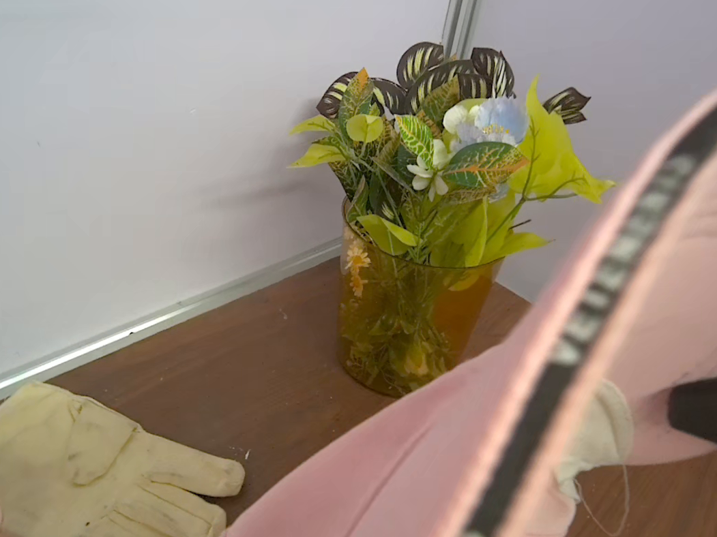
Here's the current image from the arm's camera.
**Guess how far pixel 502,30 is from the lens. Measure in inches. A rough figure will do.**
That's 25 inches.

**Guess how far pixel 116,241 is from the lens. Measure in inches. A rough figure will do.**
That's 18 inches.

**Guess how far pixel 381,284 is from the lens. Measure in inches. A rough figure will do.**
That's 17 inches.

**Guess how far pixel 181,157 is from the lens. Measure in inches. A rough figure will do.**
That's 19 inches.

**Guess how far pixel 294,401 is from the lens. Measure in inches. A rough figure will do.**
That's 18 inches.

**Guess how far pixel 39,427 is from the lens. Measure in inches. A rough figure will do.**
That's 15 inches.

